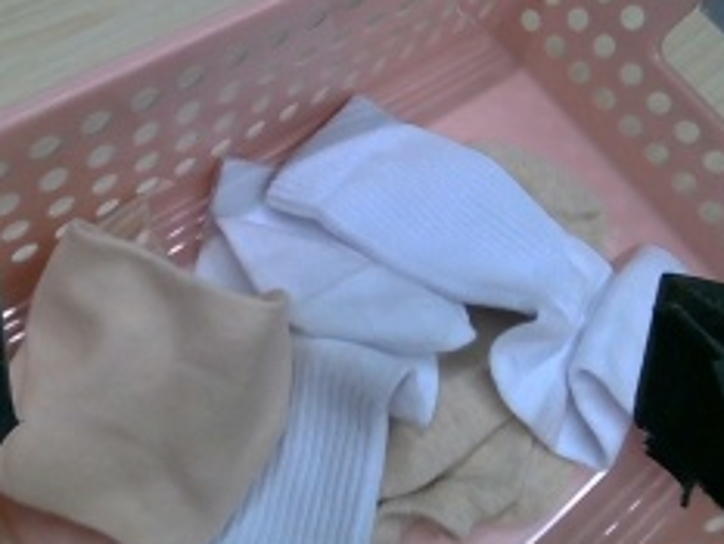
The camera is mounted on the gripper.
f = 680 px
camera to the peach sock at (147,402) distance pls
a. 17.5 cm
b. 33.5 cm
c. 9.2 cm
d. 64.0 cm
a
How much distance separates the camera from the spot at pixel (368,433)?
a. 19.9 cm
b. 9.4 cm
a
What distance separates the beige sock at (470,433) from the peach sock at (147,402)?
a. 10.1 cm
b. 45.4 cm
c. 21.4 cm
a
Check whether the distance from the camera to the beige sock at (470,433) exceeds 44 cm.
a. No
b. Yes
a
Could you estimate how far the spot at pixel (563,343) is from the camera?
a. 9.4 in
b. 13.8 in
a
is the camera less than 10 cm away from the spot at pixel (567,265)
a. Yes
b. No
b
